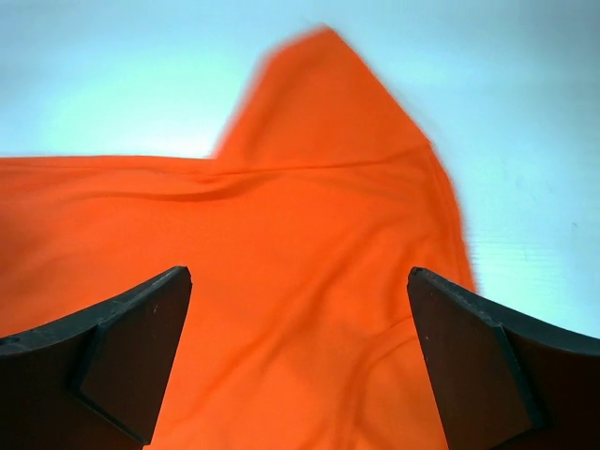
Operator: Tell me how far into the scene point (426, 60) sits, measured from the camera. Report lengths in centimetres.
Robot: 29.0cm
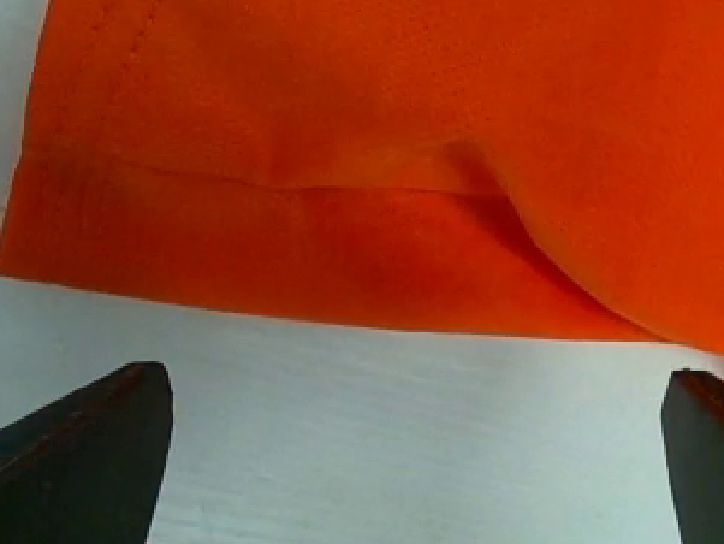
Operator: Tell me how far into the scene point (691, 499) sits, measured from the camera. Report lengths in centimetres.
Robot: 12.8cm
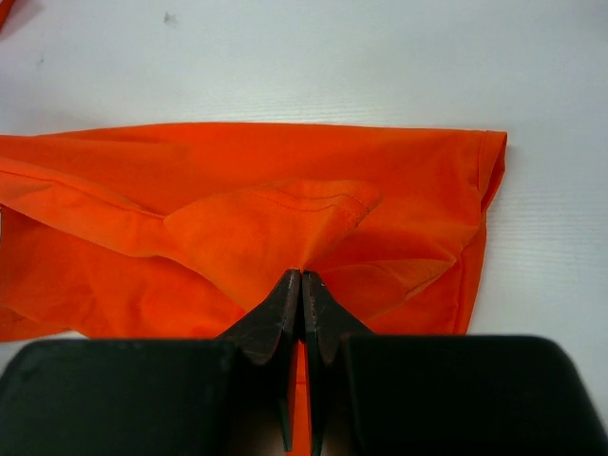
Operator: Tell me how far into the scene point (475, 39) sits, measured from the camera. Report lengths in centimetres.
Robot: 30.7cm
